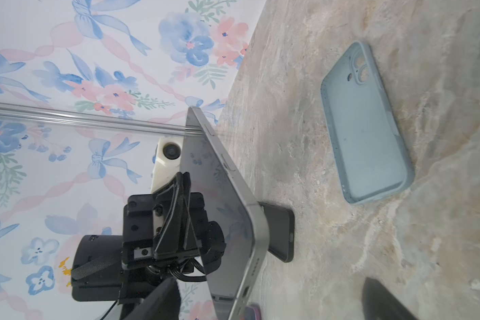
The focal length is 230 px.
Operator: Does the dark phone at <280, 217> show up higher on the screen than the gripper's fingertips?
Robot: Yes.
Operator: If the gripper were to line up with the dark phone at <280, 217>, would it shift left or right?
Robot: Should be right.
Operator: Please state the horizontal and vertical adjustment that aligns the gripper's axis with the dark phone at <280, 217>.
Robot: It's 1.8 centimetres right and 15.4 centimetres down in the gripper's frame.
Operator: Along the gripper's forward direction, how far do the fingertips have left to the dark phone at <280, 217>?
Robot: Estimated 23.2 centimetres.
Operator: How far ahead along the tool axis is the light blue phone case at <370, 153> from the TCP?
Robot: About 14.0 centimetres along the axis.
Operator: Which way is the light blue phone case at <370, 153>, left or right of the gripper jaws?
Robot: I'm going with right.
